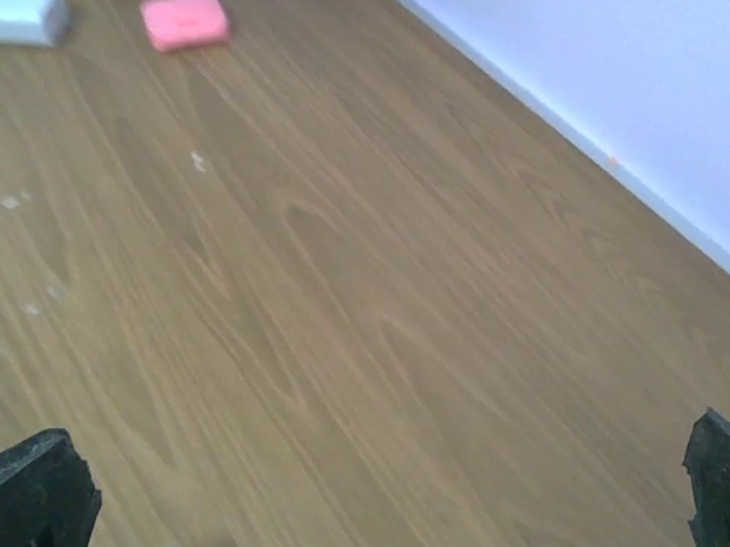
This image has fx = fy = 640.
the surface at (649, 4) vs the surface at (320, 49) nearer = surface at (649, 4)
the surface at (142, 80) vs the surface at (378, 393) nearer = surface at (378, 393)
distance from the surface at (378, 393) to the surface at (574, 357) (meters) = 0.12
